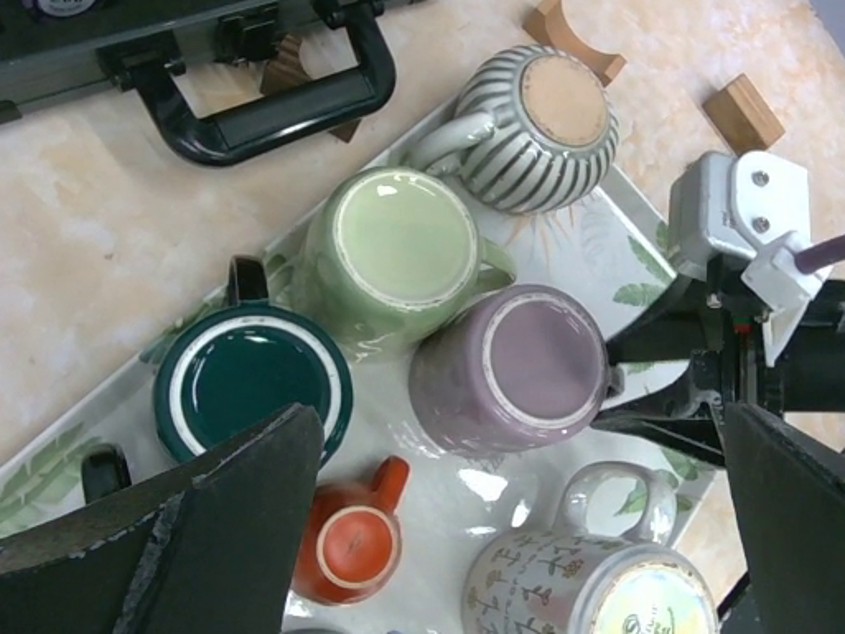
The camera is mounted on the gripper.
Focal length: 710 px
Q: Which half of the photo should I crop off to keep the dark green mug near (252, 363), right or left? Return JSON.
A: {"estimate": "right"}
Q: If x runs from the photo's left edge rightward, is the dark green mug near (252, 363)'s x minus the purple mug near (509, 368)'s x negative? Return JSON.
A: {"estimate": "yes"}
